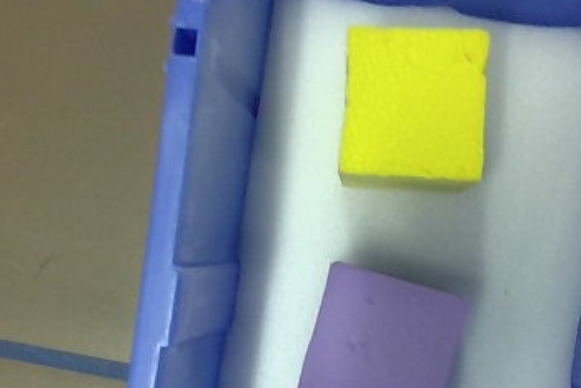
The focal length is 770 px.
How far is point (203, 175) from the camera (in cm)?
30.1
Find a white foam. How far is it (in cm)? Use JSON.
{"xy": [506, 243], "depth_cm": 36.4}
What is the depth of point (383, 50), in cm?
30.9
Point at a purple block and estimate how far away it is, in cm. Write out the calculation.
Location: (388, 335)
Edge pixels: (315, 330), (452, 369)
Size in the image = sqrt((452 - 315)^2 + (369 - 330)^2) = 142 px
Actual size: about 5.7 cm
Depth = focal length * actual size / size in the image = 770 * 5.7 / 142 = 30.9 cm
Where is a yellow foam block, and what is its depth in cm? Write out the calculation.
Location: (413, 127)
Edge pixels: (410, 180), (417, 28)
Size in the image = sqrt((417 - 410)^2 + (180 - 28)^2) = 152 px
Actual size: about 6.1 cm
Depth = focal length * actual size / size in the image = 770 * 6.1 / 152 = 30.9 cm
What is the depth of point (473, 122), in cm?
30.7
